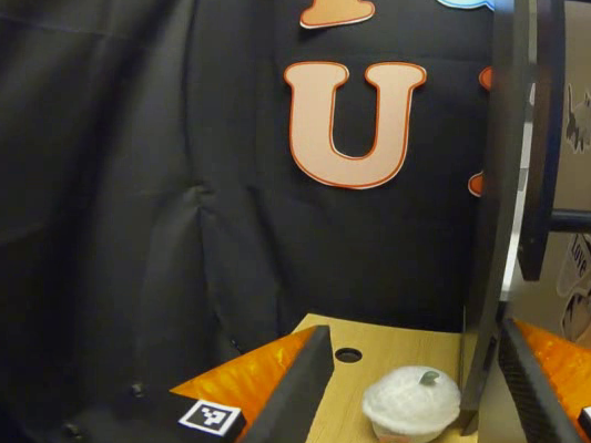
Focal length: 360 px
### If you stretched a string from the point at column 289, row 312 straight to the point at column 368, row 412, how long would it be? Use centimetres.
About 61.2 centimetres, straight-line.

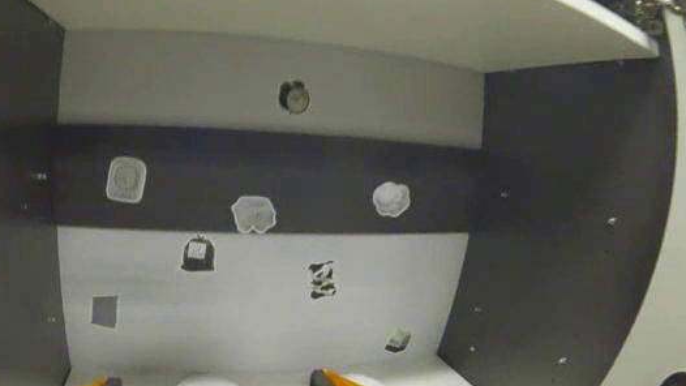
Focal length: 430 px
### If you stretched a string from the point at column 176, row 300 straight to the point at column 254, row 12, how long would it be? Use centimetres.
About 34.1 centimetres, straight-line.

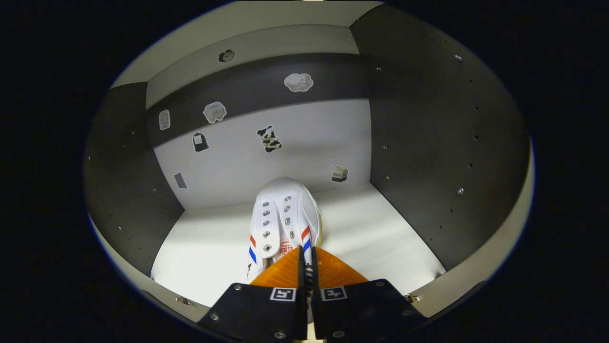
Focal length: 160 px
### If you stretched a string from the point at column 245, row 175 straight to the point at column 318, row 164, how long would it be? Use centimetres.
About 15.2 centimetres, straight-line.

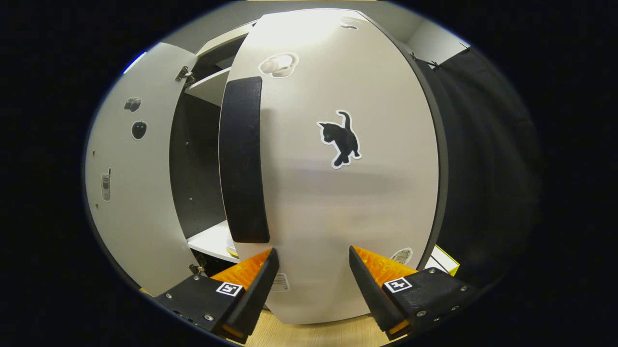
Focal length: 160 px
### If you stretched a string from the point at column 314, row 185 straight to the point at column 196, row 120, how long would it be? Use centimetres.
About 44.1 centimetres, straight-line.

